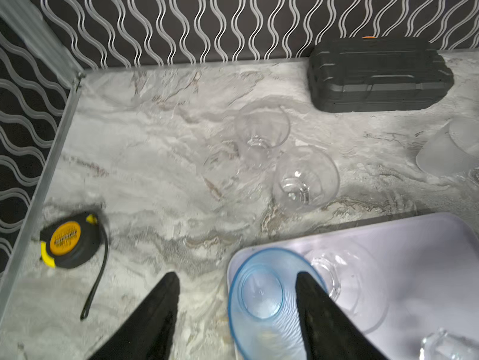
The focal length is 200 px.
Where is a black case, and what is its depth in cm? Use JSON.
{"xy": [385, 74], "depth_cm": 37.1}
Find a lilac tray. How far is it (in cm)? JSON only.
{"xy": [447, 288], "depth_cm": 28.4}
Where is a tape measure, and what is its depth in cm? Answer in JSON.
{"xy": [72, 239], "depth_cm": 28.2}
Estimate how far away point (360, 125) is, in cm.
40.6
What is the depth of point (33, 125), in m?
0.407
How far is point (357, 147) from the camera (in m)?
0.384
